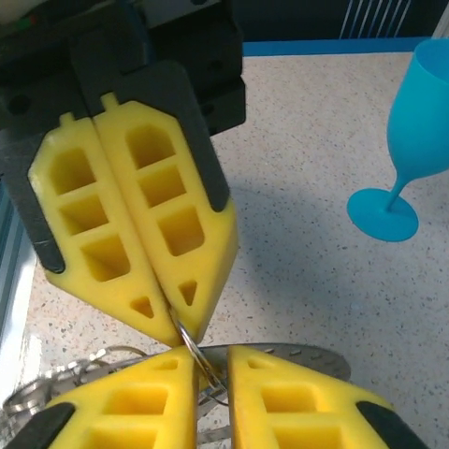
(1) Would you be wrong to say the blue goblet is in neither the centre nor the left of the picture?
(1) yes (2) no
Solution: (2)
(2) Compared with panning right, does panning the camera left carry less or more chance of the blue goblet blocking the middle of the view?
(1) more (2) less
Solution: (2)
